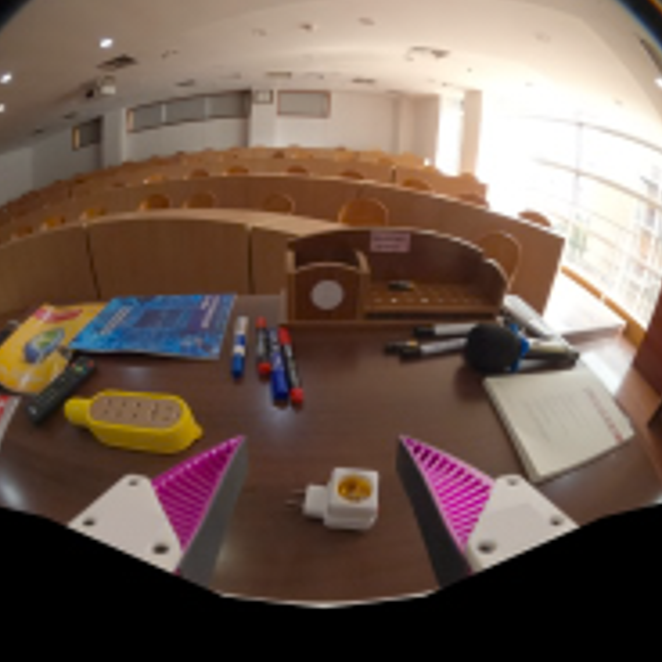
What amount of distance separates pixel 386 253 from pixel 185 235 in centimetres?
175.3

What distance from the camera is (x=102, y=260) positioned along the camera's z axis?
2097 millimetres

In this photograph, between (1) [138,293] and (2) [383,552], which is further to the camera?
(1) [138,293]

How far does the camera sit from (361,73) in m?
3.754

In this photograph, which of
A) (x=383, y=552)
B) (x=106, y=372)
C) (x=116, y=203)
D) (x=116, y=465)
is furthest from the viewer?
(x=116, y=203)

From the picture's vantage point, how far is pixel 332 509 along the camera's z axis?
22.3 centimetres

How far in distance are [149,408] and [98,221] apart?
2616 mm

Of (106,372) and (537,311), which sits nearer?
(106,372)

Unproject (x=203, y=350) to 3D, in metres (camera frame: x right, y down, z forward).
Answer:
(-0.186, 0.030, 0.433)

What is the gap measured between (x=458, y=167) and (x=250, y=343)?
5.850m

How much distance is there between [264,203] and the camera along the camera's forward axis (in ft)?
7.697

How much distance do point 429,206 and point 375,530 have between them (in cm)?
253.4

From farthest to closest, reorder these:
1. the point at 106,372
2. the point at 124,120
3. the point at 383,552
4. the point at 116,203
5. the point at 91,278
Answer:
the point at 124,120
the point at 116,203
the point at 91,278
the point at 106,372
the point at 383,552

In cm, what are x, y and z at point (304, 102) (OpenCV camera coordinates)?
(-54.7, -483.0, 536.0)

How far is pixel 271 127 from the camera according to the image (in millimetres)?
5504

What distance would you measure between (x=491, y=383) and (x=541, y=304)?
2.340 metres

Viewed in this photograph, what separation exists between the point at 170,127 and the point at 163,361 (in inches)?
288.46

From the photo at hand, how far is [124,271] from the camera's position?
2.143 metres

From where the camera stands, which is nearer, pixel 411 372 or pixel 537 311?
pixel 411 372

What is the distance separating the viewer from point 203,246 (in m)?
1.861

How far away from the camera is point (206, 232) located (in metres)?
1.793

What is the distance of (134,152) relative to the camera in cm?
526.6

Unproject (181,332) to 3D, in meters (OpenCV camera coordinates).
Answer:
(-0.238, 0.004, 0.464)
